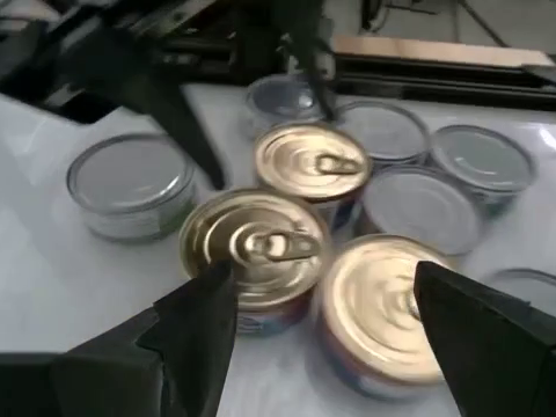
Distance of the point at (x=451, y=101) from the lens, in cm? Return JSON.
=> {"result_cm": 41.6}
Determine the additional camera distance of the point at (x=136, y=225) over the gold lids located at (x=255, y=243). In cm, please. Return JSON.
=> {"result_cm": 4.1}
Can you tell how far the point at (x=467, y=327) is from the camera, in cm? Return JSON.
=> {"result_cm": 7.8}
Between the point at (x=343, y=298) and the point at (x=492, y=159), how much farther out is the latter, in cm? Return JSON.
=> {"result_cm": 10.5}
